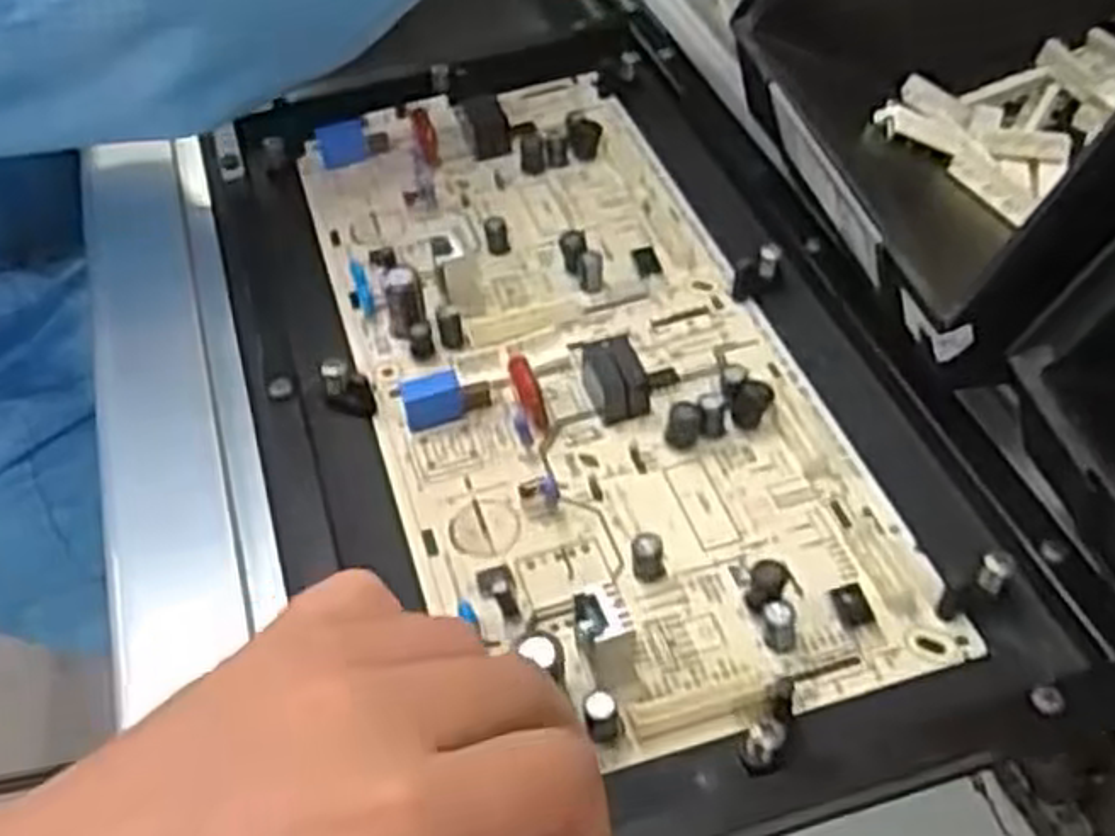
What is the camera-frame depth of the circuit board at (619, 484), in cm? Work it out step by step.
Edges: (364, 118), (783, 744)
Real size parallel to the image plane ≈ 24.0 cm
Apparent size = √((783 − 364)² + (744 − 118)²) = 753 px
Focal length ≈ 1150 px
Depth = focal length × real size ÷ apparent size = 1150 × 24.0 ÷ 753 = 36.7 cm
